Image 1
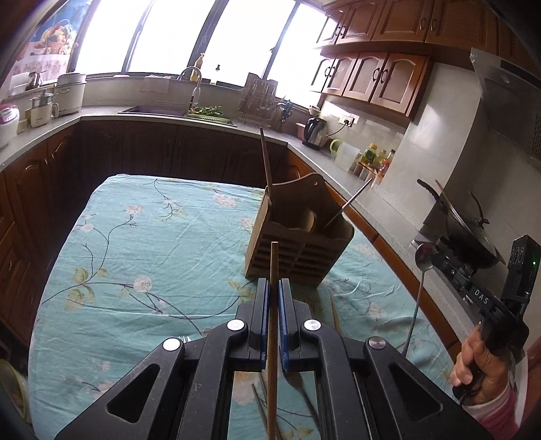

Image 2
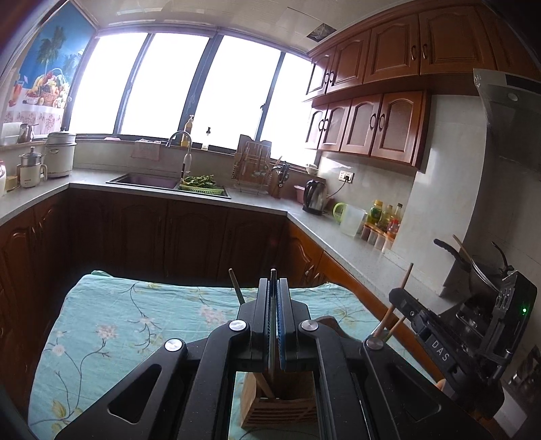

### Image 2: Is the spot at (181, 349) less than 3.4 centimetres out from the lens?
no

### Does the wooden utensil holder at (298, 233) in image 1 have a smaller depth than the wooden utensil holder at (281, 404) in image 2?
no

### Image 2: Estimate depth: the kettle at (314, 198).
145.1 centimetres

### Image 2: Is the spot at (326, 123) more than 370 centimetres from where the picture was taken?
no

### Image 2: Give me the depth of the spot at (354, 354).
6.5 centimetres

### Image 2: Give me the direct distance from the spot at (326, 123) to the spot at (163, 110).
136.8 centimetres

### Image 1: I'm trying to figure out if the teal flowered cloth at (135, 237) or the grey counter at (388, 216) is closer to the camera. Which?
the teal flowered cloth

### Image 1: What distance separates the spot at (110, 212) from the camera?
35.5 centimetres

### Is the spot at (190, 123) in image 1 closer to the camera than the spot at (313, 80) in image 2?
yes

